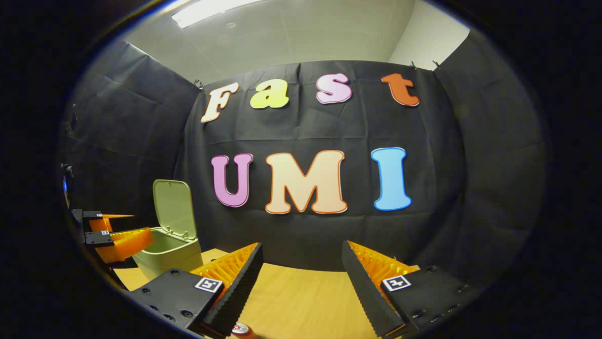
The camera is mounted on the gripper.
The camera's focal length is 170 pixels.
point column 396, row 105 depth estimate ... 66.6 centimetres.
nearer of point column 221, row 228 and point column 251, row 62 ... Point column 221, row 228.
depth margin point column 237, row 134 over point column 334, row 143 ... 12.3 centimetres.
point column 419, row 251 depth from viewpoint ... 51.5 centimetres.
